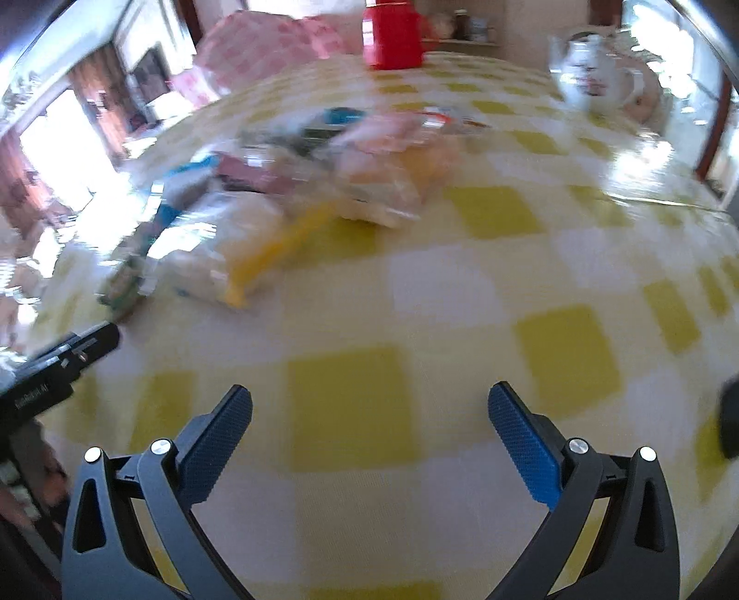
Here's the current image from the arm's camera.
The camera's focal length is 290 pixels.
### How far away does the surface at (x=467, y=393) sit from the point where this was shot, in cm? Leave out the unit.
11.5

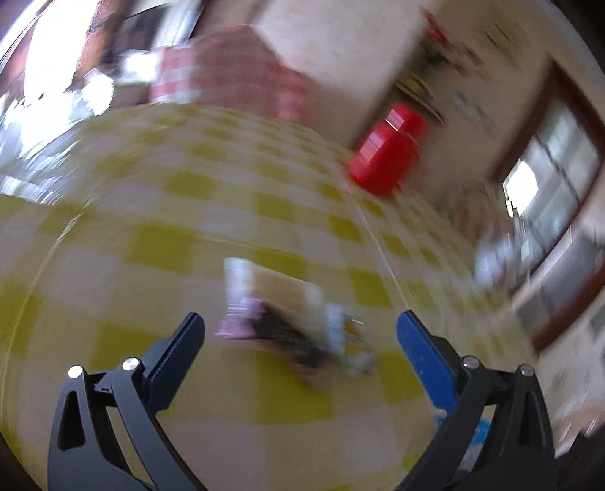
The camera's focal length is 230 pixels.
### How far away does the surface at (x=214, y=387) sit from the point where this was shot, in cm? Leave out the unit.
11.8

